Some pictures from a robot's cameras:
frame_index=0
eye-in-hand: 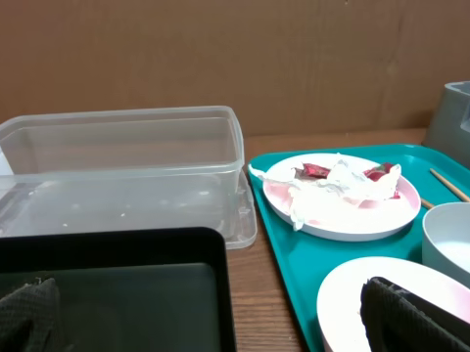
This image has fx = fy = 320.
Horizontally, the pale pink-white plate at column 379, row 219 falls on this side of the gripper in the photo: right
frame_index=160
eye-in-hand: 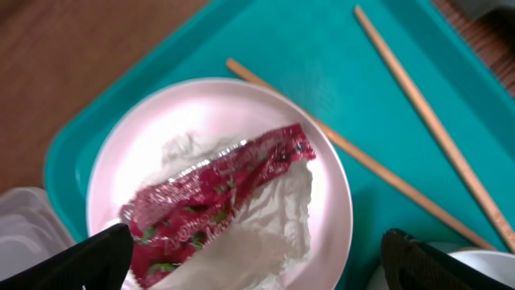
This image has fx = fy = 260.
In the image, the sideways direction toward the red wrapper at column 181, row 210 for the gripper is left.
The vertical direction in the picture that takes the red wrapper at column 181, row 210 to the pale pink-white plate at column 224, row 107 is up.
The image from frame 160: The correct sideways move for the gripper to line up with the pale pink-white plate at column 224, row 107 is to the left.
